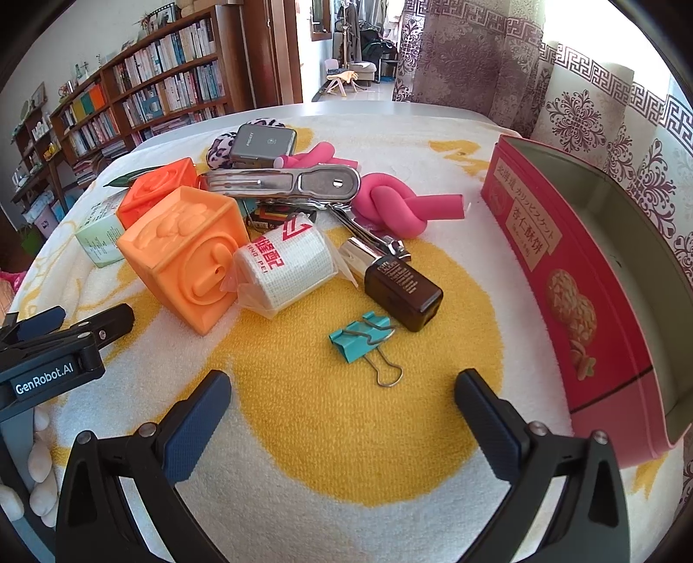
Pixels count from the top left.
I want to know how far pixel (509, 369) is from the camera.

About 11.4 centimetres.

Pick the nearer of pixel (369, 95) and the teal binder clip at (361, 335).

The teal binder clip at (361, 335).

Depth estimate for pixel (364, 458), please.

About 9.5 centimetres.

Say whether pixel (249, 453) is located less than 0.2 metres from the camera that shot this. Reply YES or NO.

YES.

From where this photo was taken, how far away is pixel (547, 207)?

About 11.5 centimetres.

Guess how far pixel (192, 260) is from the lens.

About 10.9 centimetres.

